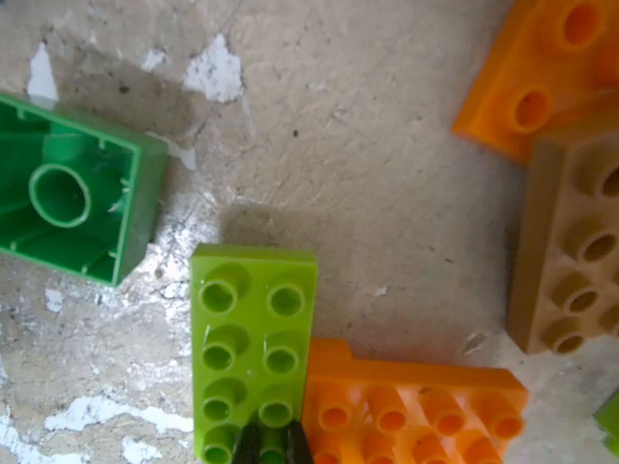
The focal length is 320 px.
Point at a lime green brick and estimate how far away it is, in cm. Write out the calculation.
Pixel: (251, 286)
Endpoints: (244, 425), (255, 247)
Apparent span = √((255 - 244)² + (425 - 247)²) = 178 px
True span ≈ 4.8 cm
Depth = focal length · true span / apparent span = 320 · 4.8 / 178 = 8.6 cm
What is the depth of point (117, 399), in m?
0.116
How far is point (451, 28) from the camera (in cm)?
7.7
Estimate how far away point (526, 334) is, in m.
0.095
